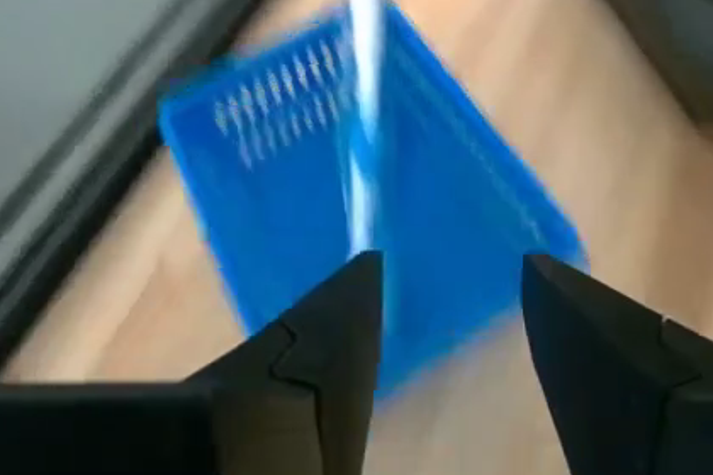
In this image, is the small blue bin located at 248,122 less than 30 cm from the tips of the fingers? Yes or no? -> Yes
